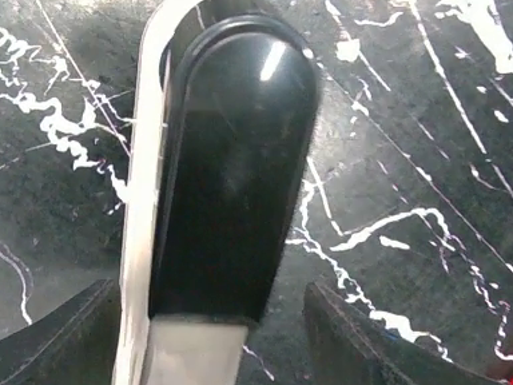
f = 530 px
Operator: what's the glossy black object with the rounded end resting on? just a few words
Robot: a dark surface with white veins
Operator: How far apart sideways are the gripper tips and the stapler at pixel (221, 211), and in what direction? Report lengths in inches.
Robot: Right: 0.1 in
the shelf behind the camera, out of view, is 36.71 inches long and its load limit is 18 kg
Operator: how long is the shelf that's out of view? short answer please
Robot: 36.71 inches
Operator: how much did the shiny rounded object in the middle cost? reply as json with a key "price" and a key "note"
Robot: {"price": null, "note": "can't tell the price from a photo"}
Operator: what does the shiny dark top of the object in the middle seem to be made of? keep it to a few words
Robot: looks like glossy plastic
